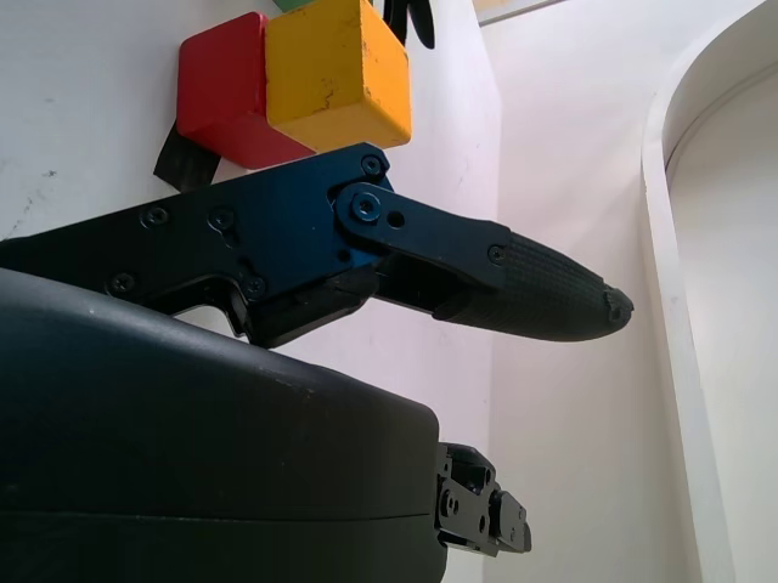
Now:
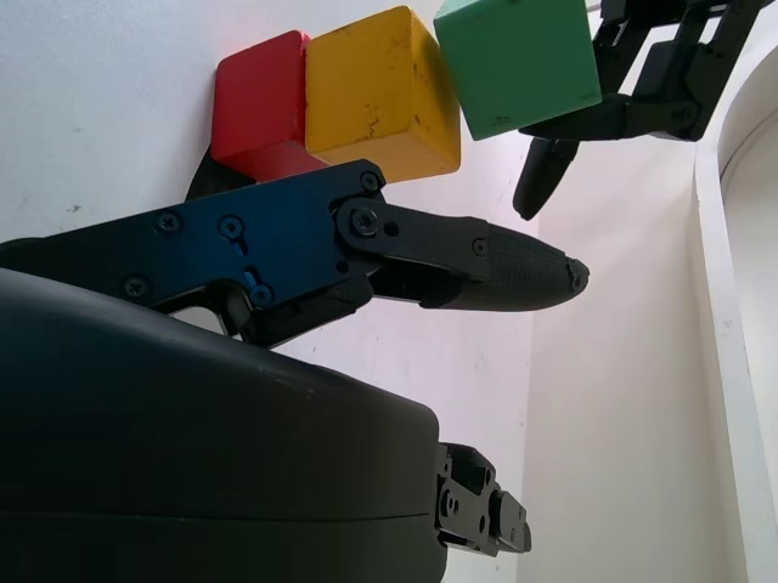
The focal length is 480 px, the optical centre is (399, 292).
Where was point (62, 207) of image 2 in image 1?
[38, 172]
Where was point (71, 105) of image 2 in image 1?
[41, 76]
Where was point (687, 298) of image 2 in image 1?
[638, 278]
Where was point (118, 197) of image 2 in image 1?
[89, 165]
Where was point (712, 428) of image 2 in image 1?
[663, 398]
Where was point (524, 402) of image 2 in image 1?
[488, 381]
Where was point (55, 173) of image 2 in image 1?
[28, 139]
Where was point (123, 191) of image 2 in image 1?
[93, 160]
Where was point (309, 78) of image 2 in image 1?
[268, 56]
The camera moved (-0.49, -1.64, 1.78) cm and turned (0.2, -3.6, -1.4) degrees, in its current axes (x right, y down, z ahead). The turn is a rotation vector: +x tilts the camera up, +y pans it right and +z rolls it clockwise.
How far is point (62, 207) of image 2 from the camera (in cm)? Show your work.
In image 1: (38, 172)
Lens distortion: small
With the camera's turn undone = (38, 172) rotated by (-0.2, 3.6, 1.4) degrees = (86, 171)
Parallax in y = 171 - 207 = -36 px
Pixels from centre = 171 - 292 = -121 px
Depth = (focal length * move down - pixels from centre * move ahead) / parallax = (480 * (-1.64) - (-121) * 1.78) / (-36) = (-787.2 - (-215.38)) / (-36) = -571.82 / (-36) = 15.9 cm
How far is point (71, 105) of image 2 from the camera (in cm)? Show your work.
In image 1: (41, 76)
Lens distortion: small
With the camera's turn undone = (41, 76) rotated by (-0.2, 3.6, 1.4) degrees = (91, 79)
Parallax in y = 79 - 105 = -26 px
Pixels from centre = 79 - 292 = -213 px
Depth = (focal length * move down - pixels from centre * move ahead) / parallax = (480 * (-1.64) - (-213) * 1.78) / (-26) = (-787.2 - (-379.14)) / (-26) = -408.06 / (-26) = 15.7 cm
